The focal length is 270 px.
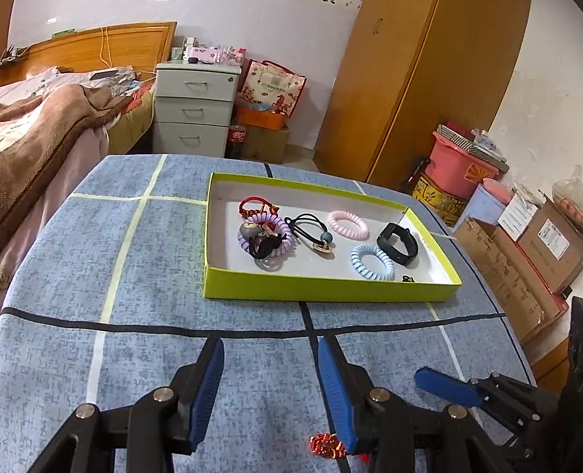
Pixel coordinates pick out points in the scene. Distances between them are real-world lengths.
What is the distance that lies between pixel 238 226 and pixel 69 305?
17.8cm

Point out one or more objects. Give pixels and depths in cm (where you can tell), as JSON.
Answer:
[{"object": "green-rimmed tray", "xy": [318, 289], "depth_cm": 21.2}, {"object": "purple coil tie", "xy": [270, 234]}, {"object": "blue checked table", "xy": [98, 278], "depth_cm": 17.5}, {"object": "light blue coil tie", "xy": [372, 261]}, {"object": "black band", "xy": [398, 242]}, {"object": "pink coil tie", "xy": [348, 224]}]

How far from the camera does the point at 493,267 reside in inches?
24.05

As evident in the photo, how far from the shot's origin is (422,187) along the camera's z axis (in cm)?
109.3

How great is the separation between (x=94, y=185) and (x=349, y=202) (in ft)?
1.065

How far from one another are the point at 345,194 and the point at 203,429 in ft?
1.031

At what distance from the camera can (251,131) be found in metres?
1.499

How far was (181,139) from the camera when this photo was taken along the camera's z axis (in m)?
1.218

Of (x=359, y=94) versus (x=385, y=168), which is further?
(x=359, y=94)

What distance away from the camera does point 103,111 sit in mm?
779

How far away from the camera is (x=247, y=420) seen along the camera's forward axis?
0.438 feet

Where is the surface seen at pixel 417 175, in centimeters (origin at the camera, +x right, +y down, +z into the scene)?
(56.4, -28.8, 110.7)

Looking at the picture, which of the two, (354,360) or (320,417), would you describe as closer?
(320,417)

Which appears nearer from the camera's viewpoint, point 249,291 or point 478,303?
point 249,291

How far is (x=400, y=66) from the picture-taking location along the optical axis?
89.4cm

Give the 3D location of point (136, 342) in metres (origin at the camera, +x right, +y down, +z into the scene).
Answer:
(-0.102, 0.068, 0.148)

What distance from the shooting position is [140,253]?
0.209m

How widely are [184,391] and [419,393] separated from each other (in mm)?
195
